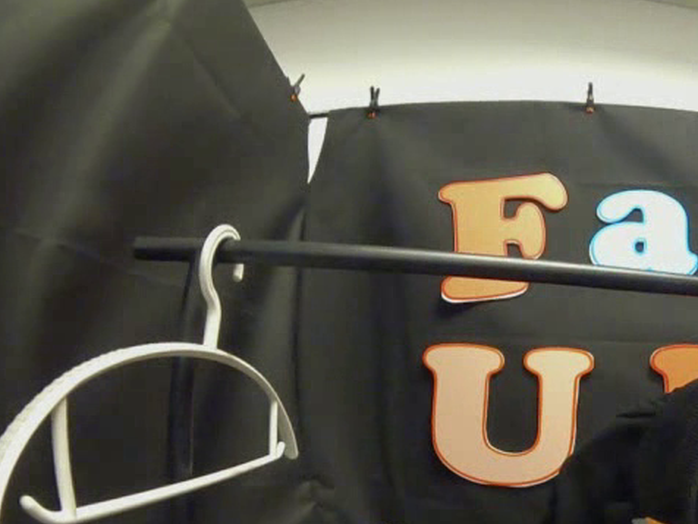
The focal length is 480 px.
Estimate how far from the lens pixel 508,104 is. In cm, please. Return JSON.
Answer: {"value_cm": 116.6}
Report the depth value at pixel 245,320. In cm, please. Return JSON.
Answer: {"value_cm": 85.8}
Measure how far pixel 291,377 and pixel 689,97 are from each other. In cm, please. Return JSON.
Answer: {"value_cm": 136.9}
